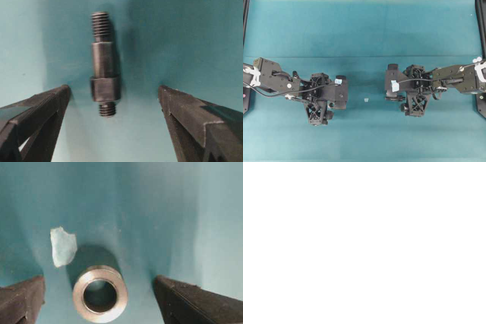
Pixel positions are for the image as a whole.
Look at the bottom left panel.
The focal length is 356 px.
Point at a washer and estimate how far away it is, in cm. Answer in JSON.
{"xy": [100, 294], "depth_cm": 16.7}
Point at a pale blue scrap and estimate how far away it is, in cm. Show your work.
Position in the image: (63, 246)
Opposite edges: (62, 226), (66, 265)
Size in pixels = √((66 − 62)² + (265 − 226)²) = 39 px
Physical size ≈ 1.8 cm
Depth = focal length × physical size ÷ size in pixels = 356 × 1.8 ÷ 39 = 16.4 cm
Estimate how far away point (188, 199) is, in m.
0.16
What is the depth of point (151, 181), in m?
0.16
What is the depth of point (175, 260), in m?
0.17
